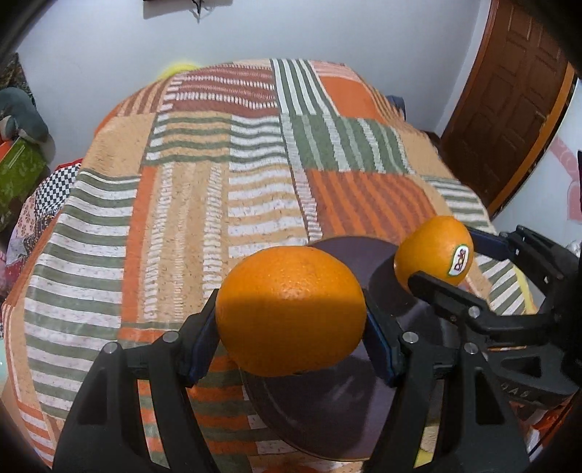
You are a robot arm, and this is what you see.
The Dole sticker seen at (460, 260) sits 0.11 metres from the camera.
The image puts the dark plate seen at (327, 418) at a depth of 0.12 metres.
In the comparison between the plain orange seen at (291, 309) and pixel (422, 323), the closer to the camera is the plain orange seen at (291, 309).
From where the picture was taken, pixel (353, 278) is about 0.09 metres away.
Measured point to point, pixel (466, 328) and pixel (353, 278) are 0.07 metres apart.
